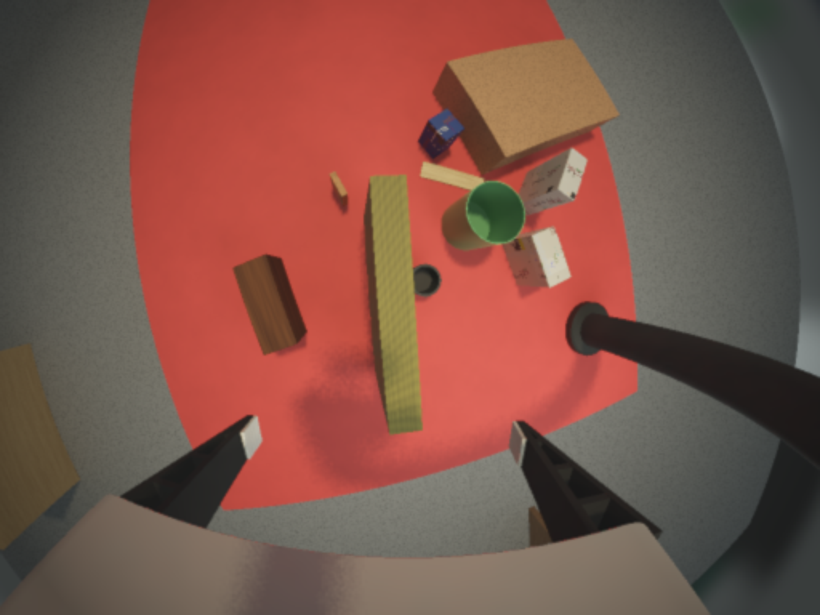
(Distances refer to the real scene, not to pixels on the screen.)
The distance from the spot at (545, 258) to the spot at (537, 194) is 8.9 cm.
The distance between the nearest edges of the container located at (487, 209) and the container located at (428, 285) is 4.5 cm.
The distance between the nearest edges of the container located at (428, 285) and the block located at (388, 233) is 2.0 cm.
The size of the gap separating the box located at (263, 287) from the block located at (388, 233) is 8.7 cm.
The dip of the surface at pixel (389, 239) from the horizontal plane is 0 deg.
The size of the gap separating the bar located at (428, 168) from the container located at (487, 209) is 1.7 cm.
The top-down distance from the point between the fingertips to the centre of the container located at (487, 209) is 19.8 cm.
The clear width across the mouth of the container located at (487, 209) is 7.0 cm.
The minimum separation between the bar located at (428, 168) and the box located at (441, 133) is 0.8 cm.
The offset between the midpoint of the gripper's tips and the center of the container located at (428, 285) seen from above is 9.8 cm.
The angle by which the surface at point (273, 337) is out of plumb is 90 deg.
